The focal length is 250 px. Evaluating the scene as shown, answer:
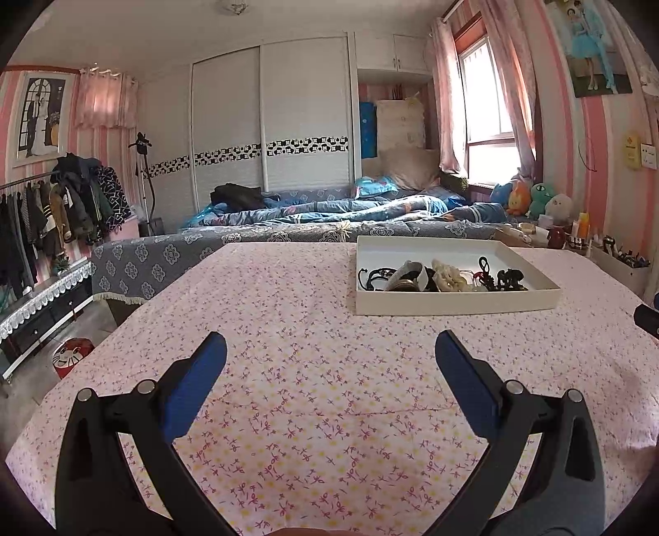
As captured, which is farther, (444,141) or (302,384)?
(444,141)

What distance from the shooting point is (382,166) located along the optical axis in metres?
2.671

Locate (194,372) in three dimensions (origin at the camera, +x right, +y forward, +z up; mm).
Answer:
(-48, 76, -39)

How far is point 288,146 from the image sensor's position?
2.600 m

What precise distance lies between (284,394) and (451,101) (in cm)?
248.1

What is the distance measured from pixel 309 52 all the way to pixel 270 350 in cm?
314.1

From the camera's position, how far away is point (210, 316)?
31.4cm

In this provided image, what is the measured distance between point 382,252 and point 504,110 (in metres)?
1.925

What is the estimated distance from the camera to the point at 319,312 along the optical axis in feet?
1.066

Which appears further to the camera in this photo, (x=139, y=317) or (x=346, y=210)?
(x=346, y=210)

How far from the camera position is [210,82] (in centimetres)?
229.4

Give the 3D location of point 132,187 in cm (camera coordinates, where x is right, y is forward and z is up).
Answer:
(-275.4, 266.9, 105.4)

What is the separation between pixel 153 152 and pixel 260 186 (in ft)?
5.558

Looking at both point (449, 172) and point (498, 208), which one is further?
point (449, 172)

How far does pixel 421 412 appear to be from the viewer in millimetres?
172

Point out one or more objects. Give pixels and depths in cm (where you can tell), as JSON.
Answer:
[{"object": "clothes rack", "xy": [50, 215]}, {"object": "pink floral tablecloth", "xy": [309, 392], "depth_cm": 20.2}, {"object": "shallow white tray", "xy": [453, 303], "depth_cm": 29.4}]

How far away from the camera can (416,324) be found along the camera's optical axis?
0.291 m

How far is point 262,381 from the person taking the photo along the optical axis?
21.4 cm
